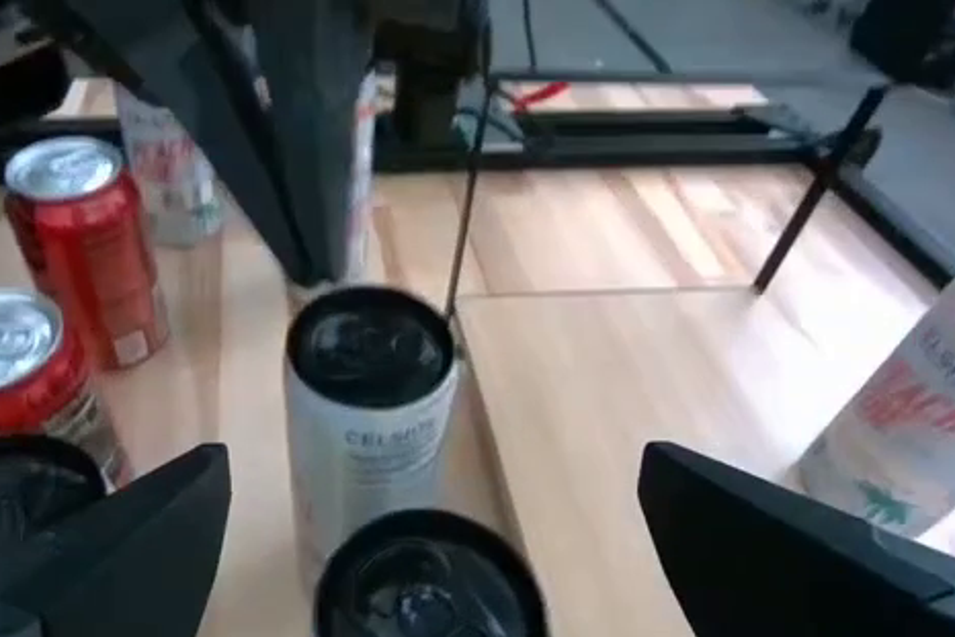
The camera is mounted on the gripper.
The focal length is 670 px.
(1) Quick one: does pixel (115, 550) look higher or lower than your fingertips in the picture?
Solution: lower
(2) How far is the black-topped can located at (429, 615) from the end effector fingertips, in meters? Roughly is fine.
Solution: 0.06
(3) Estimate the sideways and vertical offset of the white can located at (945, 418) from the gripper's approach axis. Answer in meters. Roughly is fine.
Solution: 0.20 to the right, 0.05 down
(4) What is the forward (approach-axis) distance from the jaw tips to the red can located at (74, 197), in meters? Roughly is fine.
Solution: 0.23
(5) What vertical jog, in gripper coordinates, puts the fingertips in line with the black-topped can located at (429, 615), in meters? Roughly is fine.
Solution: 0.05 down
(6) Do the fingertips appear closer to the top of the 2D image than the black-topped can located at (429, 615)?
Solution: yes
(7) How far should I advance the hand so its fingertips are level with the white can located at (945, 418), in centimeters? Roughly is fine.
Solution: 13
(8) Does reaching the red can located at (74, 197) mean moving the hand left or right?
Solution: left
